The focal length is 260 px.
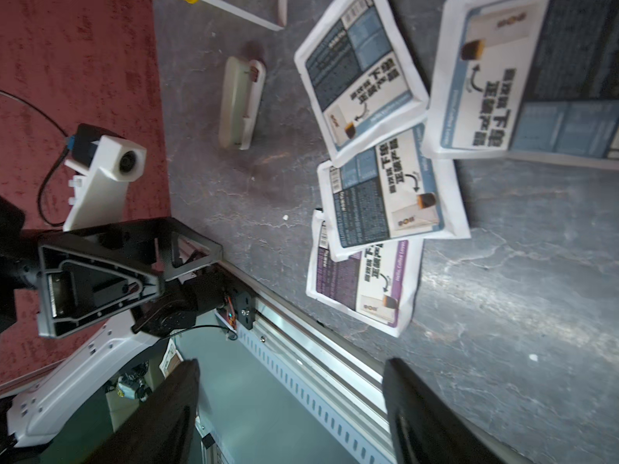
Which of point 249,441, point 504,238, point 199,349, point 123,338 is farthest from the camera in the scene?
point 199,349

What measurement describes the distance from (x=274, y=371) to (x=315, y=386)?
9.2 centimetres

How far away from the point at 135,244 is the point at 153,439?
0.230 meters

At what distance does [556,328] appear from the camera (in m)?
0.186

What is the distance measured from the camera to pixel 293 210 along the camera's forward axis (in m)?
0.329

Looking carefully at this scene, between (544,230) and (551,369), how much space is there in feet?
0.293

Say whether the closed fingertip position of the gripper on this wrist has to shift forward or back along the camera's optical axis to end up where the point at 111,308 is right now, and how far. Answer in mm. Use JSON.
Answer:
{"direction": "forward", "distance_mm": 80}

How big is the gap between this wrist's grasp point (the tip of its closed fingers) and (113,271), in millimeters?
149

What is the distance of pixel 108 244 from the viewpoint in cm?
22.6

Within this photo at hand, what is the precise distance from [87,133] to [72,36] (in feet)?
1.524

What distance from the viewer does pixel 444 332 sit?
23.5cm

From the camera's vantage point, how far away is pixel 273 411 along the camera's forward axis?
44.6 cm

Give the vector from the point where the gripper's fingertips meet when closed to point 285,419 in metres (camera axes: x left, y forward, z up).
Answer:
(0.033, 0.331, -0.236)

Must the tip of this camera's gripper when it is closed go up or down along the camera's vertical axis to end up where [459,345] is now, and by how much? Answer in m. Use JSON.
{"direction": "down", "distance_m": 0.038}

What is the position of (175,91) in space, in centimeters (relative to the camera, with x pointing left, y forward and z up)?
(26.6, 48.7, 26.0)

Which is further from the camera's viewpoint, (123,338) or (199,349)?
(199,349)

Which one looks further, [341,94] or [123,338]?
[123,338]

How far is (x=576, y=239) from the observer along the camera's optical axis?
17.2 centimetres

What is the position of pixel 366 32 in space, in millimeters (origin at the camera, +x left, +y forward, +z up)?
(-46, 218, 155)

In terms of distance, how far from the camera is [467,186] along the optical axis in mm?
203

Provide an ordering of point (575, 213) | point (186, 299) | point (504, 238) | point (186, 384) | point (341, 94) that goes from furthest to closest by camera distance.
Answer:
point (186, 299) → point (341, 94) → point (504, 238) → point (575, 213) → point (186, 384)

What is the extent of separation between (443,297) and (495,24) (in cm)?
18.0

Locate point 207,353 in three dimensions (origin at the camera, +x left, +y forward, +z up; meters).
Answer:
(0.247, 0.612, -0.273)

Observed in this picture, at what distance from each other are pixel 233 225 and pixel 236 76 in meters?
0.214

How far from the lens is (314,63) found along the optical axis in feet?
0.839

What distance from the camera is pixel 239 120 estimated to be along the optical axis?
0.324 metres

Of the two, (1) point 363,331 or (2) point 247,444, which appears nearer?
(1) point 363,331
